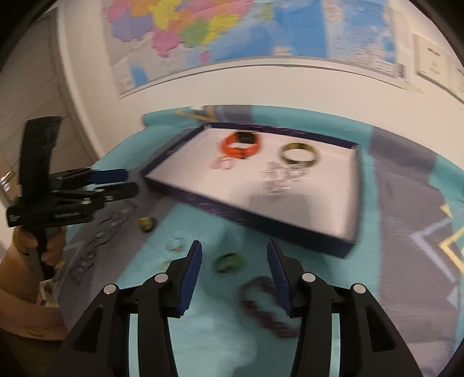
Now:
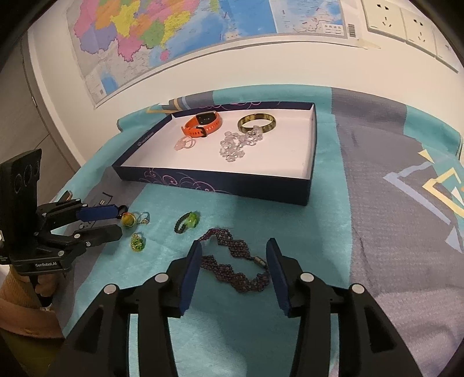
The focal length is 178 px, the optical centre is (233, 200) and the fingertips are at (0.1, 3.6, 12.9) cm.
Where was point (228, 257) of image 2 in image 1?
[269, 305]
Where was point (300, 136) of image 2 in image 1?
[341, 179]
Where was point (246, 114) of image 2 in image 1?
[288, 142]
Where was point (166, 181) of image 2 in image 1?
[203, 208]
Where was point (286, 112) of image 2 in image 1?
[328, 147]
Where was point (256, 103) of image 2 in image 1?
[298, 132]
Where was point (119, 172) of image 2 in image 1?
[146, 183]
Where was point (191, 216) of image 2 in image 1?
[236, 260]
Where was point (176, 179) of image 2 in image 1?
[216, 210]
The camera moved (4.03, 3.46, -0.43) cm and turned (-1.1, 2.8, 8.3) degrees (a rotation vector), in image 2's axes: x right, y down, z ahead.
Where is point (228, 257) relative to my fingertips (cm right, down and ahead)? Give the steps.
Match in image 1: (269, 305)
Lens distortion: too large to triangulate
Estimated depth ≈ 13.7 cm
Right of the camera ≈ -0.4 cm
Down from the camera ≈ 4.6 cm
Offset = (right, down, depth) − fingertips = (-0.4, 4.6, 13.7) − (0.1, 3.6, 12.9) = (-0.5, 1.0, 0.8) cm
Between the fingers? maybe
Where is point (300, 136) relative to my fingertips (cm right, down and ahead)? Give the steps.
Match in image 1: (341, 179)
Lens distortion: too large to triangulate
Estimated depth ≈ 22.5 cm
Right of the camera ≈ 9.5 cm
Down from the camera ≈ -8.9 cm
Offset = (right, down, depth) − fingertips = (9.5, -8.9, 22.5) − (0.1, 3.6, 12.9) = (9.4, -12.5, 9.6) cm
Between the fingers? no
